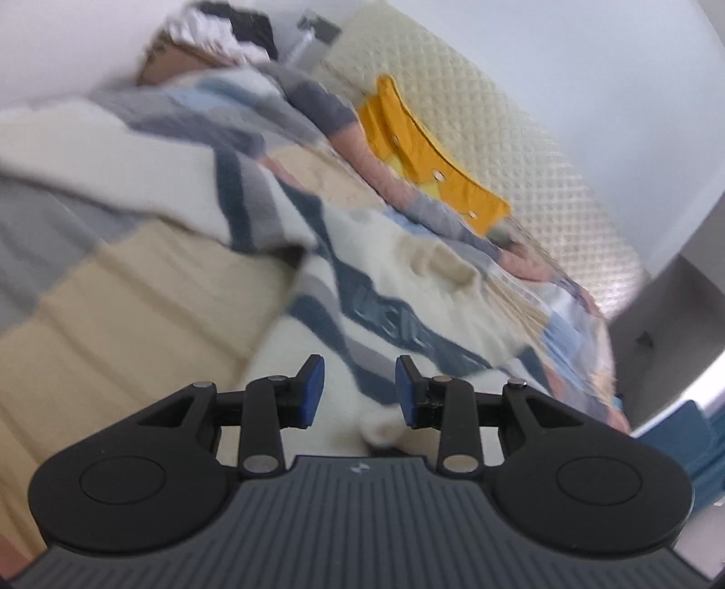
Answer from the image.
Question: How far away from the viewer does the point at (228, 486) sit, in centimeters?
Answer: 5.2 centimeters

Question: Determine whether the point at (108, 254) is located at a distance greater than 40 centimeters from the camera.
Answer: no

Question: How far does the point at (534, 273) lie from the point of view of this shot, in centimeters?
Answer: 97.8 centimeters

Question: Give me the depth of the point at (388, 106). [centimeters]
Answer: 98.6 centimeters

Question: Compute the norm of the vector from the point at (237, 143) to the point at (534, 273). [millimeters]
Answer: 914 millimeters

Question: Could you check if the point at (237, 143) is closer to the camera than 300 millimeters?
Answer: no

